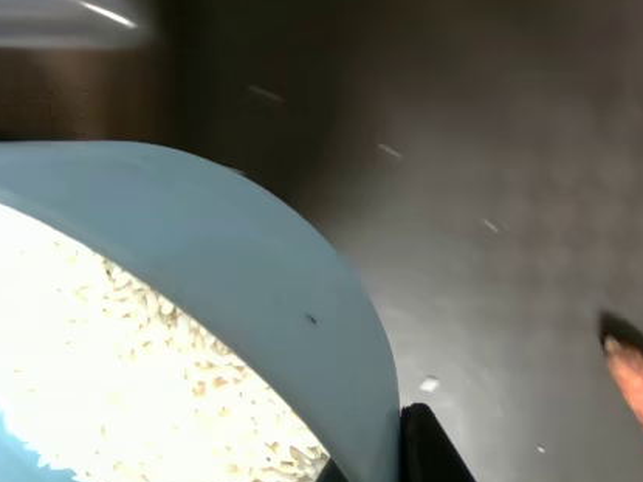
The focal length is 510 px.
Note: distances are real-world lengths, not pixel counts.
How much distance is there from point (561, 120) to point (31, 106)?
0.184 m

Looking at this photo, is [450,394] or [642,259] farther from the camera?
[450,394]

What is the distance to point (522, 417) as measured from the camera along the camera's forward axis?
198 millimetres

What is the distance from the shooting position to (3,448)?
115mm

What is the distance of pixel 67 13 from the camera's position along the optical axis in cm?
17.7

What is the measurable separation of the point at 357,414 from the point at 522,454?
0.166m

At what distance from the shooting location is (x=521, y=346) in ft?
0.624

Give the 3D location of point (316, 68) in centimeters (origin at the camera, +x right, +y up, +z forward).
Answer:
(-0.1, 5.8, 17.3)

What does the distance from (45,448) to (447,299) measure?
0.132m

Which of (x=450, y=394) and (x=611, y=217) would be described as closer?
(x=611, y=217)

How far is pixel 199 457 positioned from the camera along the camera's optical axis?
111 mm

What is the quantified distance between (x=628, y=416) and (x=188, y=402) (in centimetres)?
18.1

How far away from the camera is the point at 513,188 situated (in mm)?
175

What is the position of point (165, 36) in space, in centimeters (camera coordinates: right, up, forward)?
(-5.1, 6.8, 17.7)

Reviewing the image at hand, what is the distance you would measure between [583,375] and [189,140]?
6.92 inches

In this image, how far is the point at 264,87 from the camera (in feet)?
0.580

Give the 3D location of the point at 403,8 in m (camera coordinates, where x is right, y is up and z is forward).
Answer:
(0.027, 0.077, 0.165)

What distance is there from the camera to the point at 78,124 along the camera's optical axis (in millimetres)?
188

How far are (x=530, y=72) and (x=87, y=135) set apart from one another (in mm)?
156

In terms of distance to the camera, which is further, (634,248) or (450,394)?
(450,394)

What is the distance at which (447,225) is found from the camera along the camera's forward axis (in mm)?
181
